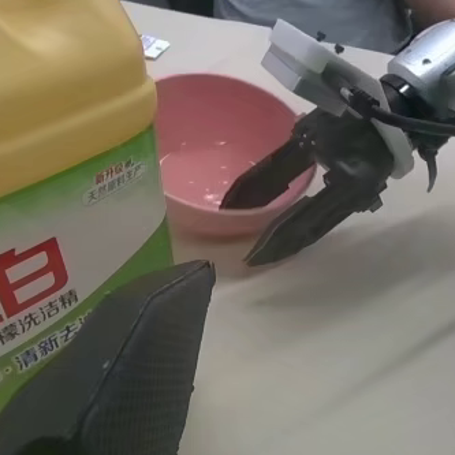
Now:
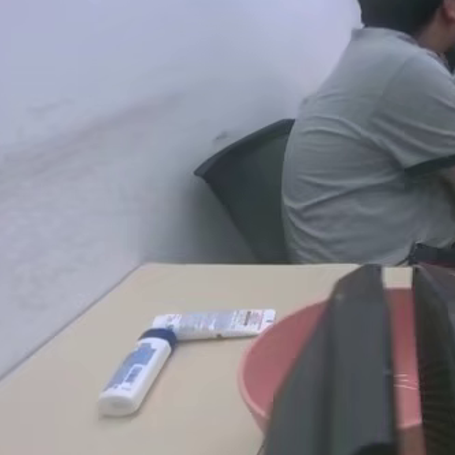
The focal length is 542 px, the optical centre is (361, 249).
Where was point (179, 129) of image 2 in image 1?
out of view
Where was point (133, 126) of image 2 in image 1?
out of view
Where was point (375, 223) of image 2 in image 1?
[309, 13]
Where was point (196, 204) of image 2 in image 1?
out of view
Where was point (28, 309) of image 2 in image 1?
out of view
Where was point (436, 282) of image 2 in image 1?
on the gripper
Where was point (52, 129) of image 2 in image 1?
out of view
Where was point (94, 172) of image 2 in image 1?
out of view
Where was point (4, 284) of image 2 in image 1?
out of view
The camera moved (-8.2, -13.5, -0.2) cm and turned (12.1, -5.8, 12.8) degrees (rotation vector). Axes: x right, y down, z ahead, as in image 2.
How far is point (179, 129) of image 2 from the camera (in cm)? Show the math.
Match in image 1: out of view, so can't triangulate
Depth ≈ 96.7 cm
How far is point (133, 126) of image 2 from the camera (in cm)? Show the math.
Match in image 1: out of view, so can't triangulate
Depth ≈ 86.9 cm
